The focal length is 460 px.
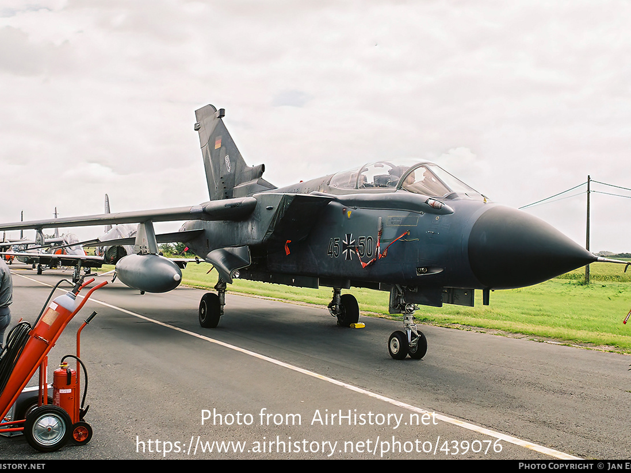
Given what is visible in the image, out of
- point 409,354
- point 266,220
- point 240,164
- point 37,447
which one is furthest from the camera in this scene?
point 240,164

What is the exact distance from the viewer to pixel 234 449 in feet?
12.7

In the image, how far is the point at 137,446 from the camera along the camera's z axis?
12.9 feet

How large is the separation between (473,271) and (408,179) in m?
2.03

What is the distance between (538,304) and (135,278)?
1577cm

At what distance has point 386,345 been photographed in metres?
9.04

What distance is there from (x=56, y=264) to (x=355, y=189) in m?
30.3

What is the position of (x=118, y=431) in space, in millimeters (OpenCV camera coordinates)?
(-1824, 1804, 4250)

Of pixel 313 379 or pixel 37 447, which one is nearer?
pixel 37 447

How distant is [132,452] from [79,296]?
647 inches

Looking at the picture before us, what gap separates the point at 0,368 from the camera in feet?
12.9

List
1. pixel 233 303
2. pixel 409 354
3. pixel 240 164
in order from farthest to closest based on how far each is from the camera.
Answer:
pixel 233 303
pixel 240 164
pixel 409 354

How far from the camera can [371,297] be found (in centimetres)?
2163

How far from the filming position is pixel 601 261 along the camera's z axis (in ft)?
18.3

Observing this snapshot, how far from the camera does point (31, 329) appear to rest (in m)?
3.98

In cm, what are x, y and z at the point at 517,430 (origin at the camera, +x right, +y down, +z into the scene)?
(195, 187, 439)

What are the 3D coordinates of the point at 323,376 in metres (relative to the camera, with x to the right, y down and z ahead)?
(0.11, 1.94, 6.34)

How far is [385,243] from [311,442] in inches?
152

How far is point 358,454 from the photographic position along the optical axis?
150 inches

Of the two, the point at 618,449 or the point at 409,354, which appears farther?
the point at 409,354

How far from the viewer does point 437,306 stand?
7078 millimetres

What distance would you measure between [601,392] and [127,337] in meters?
8.30

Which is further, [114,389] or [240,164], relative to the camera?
[240,164]
